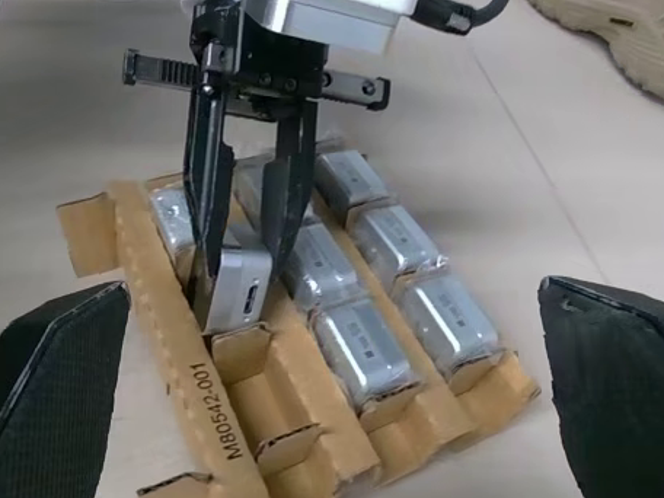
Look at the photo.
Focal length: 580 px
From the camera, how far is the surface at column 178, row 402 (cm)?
22.6 cm
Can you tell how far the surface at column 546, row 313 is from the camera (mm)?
99 mm
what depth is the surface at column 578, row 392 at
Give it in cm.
8.9 cm
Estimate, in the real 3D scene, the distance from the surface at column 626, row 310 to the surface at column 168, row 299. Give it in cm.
19.8 cm
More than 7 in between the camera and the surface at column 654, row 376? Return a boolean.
false
